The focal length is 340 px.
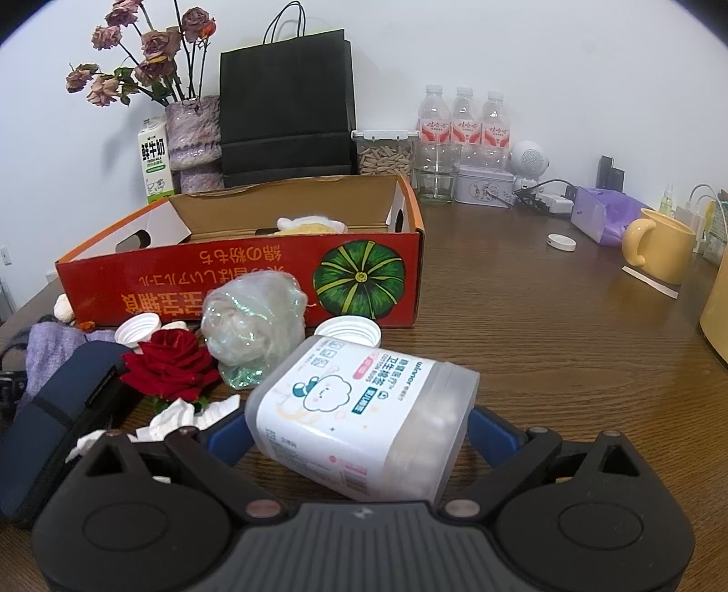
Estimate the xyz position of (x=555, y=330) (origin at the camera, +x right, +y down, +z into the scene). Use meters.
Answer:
(0.149, 0.002, 0.235)

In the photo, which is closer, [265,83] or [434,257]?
[434,257]

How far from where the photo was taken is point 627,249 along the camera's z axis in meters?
0.327

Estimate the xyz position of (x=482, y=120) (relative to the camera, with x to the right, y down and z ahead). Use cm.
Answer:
(23.5, -41.3, 55.3)

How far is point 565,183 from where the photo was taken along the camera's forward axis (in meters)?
0.616

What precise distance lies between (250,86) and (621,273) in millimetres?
677

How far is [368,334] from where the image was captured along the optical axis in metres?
0.207

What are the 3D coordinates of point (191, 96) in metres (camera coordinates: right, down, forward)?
(-0.344, -0.460, 0.488)

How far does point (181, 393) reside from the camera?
0.527ft

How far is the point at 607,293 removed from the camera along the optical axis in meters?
0.285

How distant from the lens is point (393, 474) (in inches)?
3.74

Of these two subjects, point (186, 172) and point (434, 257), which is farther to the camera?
point (186, 172)

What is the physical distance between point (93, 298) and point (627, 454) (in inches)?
14.23

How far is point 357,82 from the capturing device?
0.560m

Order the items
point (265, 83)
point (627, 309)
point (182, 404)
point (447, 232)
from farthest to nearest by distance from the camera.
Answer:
point (265, 83) > point (447, 232) > point (627, 309) > point (182, 404)

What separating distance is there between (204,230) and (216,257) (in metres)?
0.274

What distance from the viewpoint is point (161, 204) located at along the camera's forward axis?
38.4 cm

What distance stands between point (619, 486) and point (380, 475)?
68 millimetres

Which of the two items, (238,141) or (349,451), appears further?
(238,141)

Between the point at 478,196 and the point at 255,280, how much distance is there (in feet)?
1.638

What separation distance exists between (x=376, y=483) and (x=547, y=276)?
30.3cm

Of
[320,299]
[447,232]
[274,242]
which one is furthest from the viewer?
[447,232]

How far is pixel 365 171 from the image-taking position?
22.57 inches
